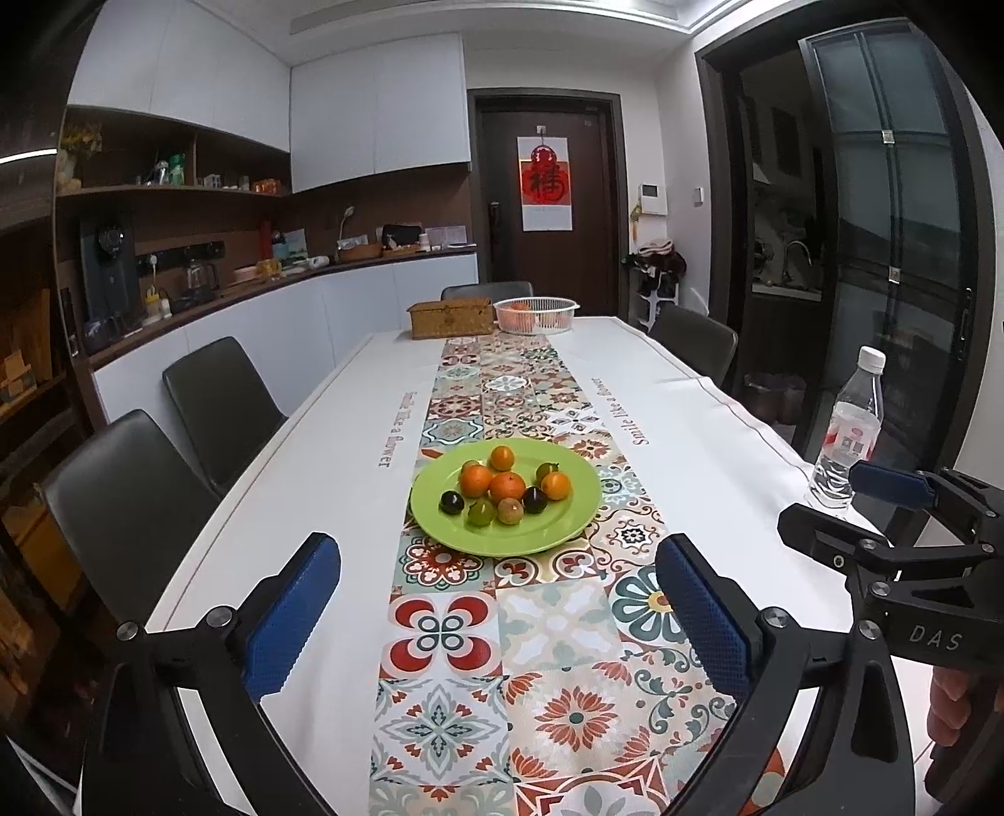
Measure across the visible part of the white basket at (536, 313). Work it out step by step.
True size ≈ 23.4 cm
Opposite edges: (496, 316), (573, 316)
Size in the image = 573 - 496 = 77 px
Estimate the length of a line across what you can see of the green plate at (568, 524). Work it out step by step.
True size ≈ 21.7 cm
Opposite edges: (409, 504), (602, 491)
Size in the image = sqrt((602 - 409)^2 + (504 - 491)^2) = 193 px
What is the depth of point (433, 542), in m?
0.394
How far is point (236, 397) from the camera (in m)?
0.987
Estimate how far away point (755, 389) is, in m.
1.896
